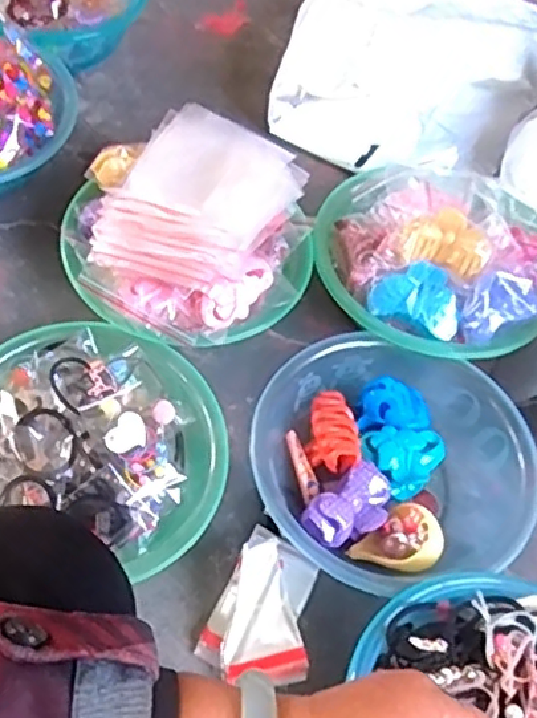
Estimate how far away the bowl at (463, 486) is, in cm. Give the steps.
Edge pixels: (250, 467), (536, 469)
Actual size: about 25.8 cm
Size in pixels = sqrt((536 - 250)^2 + (469 - 467)^2) = 286 px
Focal length: about 740 px
Distance from the camera = focal length * actual size / size in pixels = 740 * 25.8 / 286 = 66.8 cm
